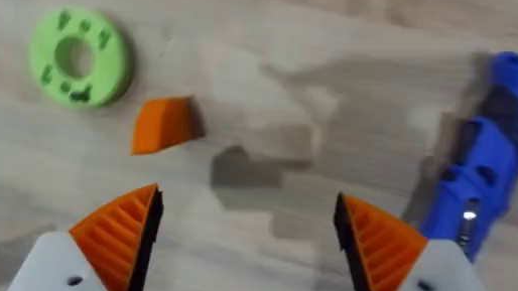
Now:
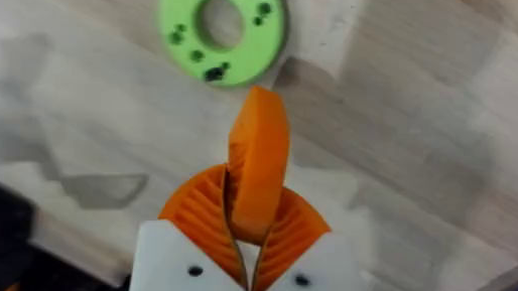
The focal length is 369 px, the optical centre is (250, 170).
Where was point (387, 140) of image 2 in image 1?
[245, 118]
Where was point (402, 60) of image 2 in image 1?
[228, 48]
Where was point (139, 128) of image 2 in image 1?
[37, 177]
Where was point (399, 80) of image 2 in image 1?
[233, 64]
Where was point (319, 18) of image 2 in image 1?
[155, 35]
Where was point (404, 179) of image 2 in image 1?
[275, 149]
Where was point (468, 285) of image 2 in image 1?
hidden
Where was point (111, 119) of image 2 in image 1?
[11, 176]
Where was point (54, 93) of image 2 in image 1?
out of view
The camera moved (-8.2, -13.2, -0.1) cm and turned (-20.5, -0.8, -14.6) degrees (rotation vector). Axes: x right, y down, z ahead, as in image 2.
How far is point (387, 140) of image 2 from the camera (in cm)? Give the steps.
Match in image 1: (245, 118)
Lens distortion: small
Without the rotation = (245, 118) rotated by (20.5, 0.8, 14.6) degrees = (283, -28)
Shift in y = -28 − 140 = -168 px
Pixels from centre = -28 − 170 = -198 px
Depth = (focal length × move down − pixels from centre × move ahead) / shift = (369 × (-13.2) − (-198) × (-0.1)) / (-168) = (-4870.8 − 19.8) / (-168) = -4890.6 / (-168) = 29.1 cm
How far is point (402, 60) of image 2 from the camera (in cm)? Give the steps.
Match in image 1: (228, 48)
Lens distortion: small
Without the rotation = (228, 48) rotated by (20.5, 0.8, 14.6) degrees = (287, -126)
Shift in y = -126 − 60 = -186 px
Pixels from centre = -126 − 170 = -296 px
Depth = (focal length × move down − pixels from centre × move ahead) / shift = (369 × (-13.2) − (-296) × (-0.1)) / (-186) = (-4870.8 − 29.6) / (-186) = -4900.4 / (-186) = 26.3 cm
